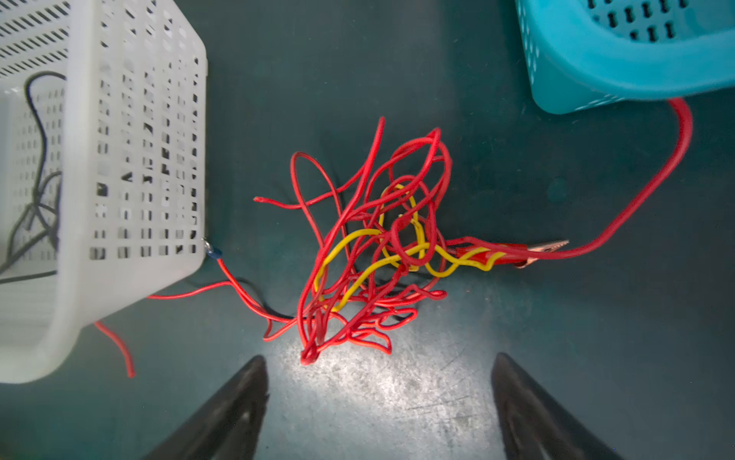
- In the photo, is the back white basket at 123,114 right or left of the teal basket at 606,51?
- Left
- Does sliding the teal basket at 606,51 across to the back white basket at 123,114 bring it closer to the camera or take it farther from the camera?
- Farther
